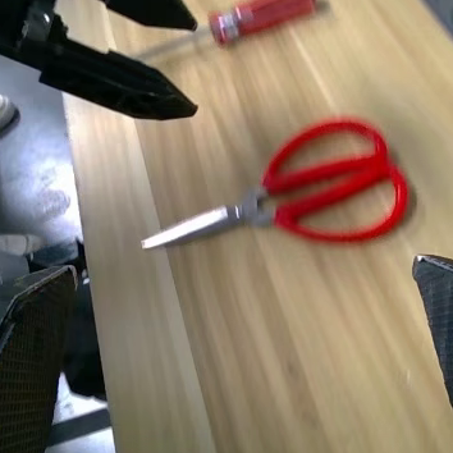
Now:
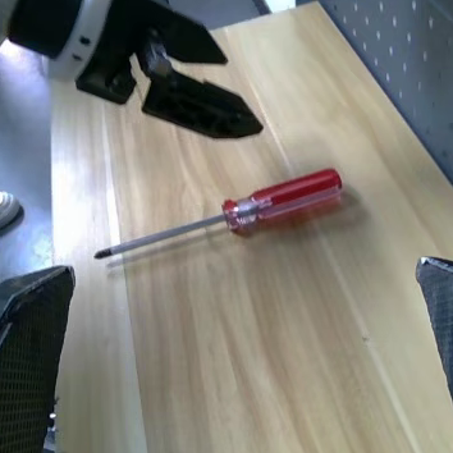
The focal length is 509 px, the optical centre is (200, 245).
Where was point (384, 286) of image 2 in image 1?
[350, 70]
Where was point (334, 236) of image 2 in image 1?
[307, 37]
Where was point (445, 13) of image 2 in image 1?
out of view
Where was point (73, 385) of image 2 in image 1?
[89, 173]
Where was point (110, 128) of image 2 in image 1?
out of view
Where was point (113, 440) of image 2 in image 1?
[127, 207]
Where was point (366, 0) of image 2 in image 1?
out of view
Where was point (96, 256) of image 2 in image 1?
hidden
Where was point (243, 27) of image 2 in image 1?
out of view
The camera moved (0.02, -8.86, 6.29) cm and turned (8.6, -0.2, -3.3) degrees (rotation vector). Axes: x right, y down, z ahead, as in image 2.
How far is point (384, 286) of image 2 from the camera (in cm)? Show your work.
Same point in image 1: (350, 70)
Lens distortion: small
Without the rotation = (350, 70) rotated by (-8.6, 0.2, 3.3) degrees = (354, 160)
Disparity in y = 160 - 286 = -126 px
Pixels from centre = 160 - 245 = -85 px
Depth = (focal length × move down - pixels from centre × move ahead) / disparity = (509 × (-8.86) - (-85) × 6.29) / (-126) = (-4509.74 - (-534.65)) / (-126) = -3975.09 / (-126) = 31.5 cm
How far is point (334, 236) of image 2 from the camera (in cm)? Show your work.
Same point in image 1: (307, 37)
Lens distortion: small
Without the rotation = (307, 37) rotated by (-8.6, 0.2, 3.3) degrees = (313, 128)
Disparity in y = 128 - 236 = -108 px
Pixels from centre = 128 - 245 = -117 px
Depth = (focal length × move down - pixels from centre × move ahead) / disparity = (509 × (-8.86) - (-117) × 6.29) / (-108) = (-4509.74 - (-735.93)) / (-108) = -3773.81 / (-108) = 34.9 cm
